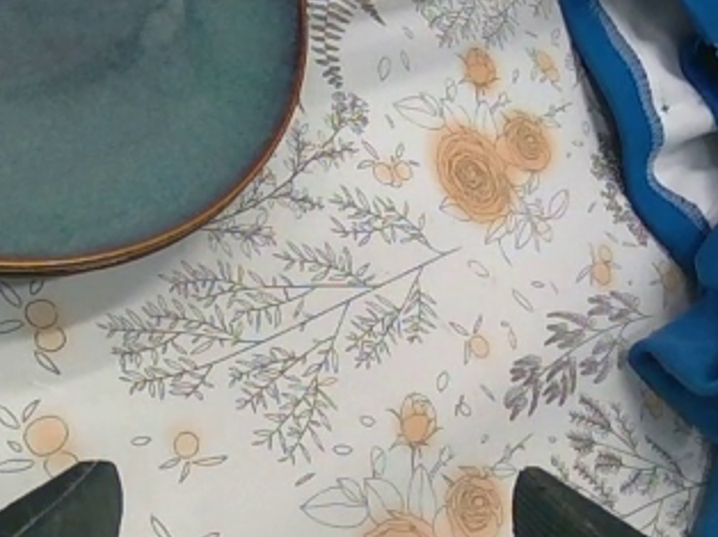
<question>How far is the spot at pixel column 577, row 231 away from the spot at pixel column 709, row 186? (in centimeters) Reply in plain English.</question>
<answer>Around 8.5 cm.</answer>
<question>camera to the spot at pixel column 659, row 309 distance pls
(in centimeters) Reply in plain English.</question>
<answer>Estimated at 42.6 cm.</answer>
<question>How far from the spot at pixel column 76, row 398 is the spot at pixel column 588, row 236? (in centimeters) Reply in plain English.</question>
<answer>About 25.0 cm.</answer>
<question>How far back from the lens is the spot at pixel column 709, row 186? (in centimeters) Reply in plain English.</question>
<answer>45.0 cm.</answer>
